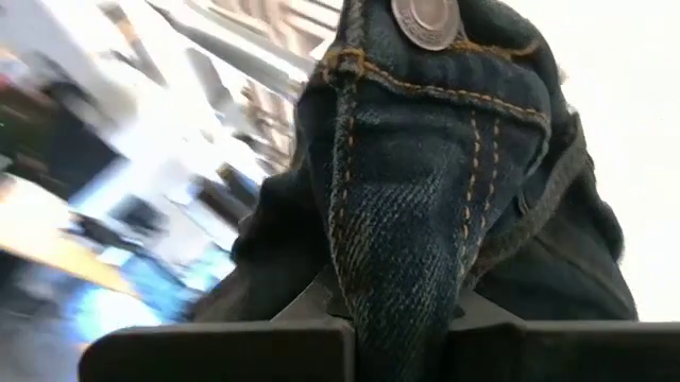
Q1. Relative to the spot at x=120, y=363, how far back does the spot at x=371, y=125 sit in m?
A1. 0.035

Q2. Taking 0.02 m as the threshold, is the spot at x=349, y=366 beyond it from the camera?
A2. yes

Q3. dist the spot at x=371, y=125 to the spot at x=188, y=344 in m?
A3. 0.051

